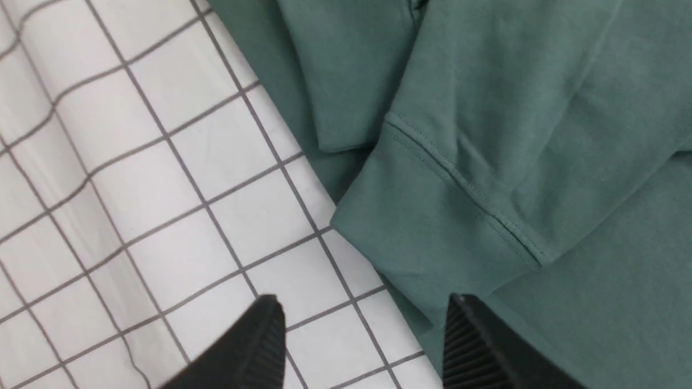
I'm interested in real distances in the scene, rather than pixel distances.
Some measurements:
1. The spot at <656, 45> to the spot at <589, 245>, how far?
3.6 inches
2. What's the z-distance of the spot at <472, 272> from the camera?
9.7 inches
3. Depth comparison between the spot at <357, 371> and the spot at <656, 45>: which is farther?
the spot at <357, 371>
